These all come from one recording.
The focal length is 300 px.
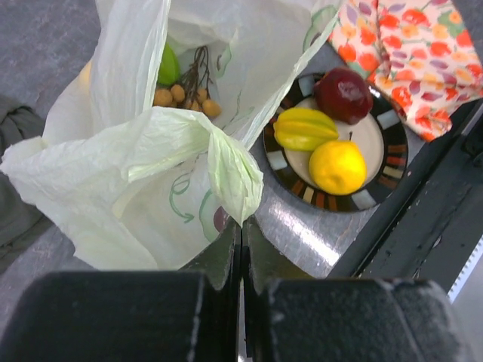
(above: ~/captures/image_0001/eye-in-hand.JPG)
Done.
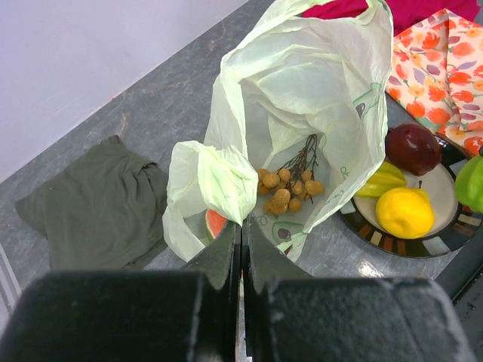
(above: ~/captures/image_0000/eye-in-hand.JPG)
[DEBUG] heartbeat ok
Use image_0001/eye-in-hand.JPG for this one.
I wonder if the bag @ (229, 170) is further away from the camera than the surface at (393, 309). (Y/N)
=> Y
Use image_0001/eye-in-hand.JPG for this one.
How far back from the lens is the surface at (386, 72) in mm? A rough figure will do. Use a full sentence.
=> The z-distance from the camera to the surface at (386, 72) is 475 mm.
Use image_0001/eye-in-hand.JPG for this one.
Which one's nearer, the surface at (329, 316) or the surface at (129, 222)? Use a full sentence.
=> Between the surface at (329, 316) and the surface at (129, 222), the lens is nearest to the surface at (329, 316).
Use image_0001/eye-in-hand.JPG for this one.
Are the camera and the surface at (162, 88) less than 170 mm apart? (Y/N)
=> N
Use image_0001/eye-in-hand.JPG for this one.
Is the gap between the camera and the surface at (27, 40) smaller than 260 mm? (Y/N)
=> N
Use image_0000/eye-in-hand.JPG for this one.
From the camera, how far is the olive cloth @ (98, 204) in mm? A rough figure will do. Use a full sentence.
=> The estimated depth of the olive cloth @ (98, 204) from the camera is 536 mm.
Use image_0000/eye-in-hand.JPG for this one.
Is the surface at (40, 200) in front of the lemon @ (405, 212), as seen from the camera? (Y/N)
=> N
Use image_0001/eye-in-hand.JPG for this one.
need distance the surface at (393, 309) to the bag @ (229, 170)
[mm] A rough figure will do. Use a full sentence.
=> As the crow flies, the surface at (393, 309) to the bag @ (229, 170) is 100 mm.
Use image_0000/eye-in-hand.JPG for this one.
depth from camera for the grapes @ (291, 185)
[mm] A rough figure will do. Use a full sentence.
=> The scene depth at the grapes @ (291, 185) is 486 mm.
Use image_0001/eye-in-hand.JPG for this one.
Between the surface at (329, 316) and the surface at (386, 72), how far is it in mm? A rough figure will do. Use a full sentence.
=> The Euclidean distance from the surface at (386, 72) to the surface at (329, 316) measures 531 mm.
